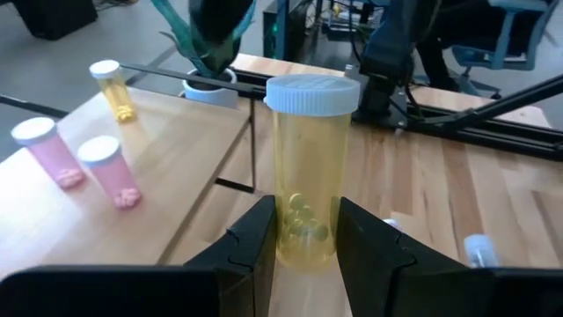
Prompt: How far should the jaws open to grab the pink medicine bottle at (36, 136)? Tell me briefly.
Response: About 1.0 inches, judging by the image.

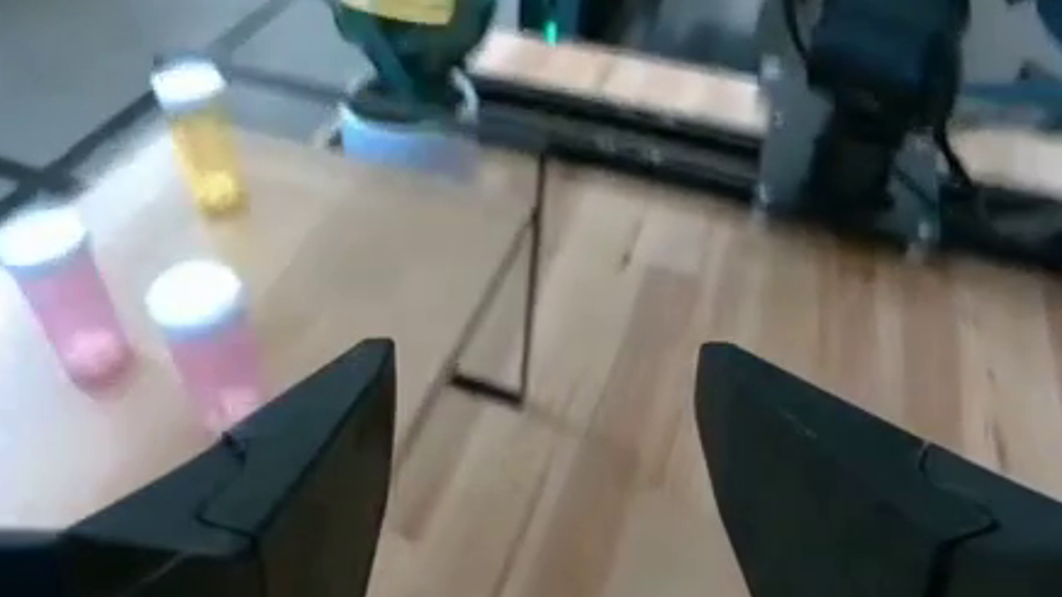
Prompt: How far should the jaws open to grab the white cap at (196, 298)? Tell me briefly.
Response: About 1.1 inches, judging by the image.

